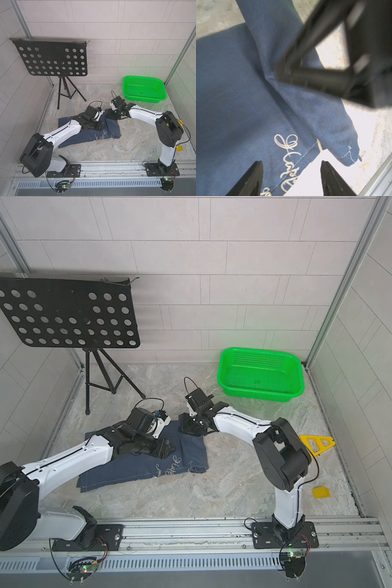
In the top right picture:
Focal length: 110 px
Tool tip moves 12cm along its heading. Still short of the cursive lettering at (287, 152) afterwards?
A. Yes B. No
B
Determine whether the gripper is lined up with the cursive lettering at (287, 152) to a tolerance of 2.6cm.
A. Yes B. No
B
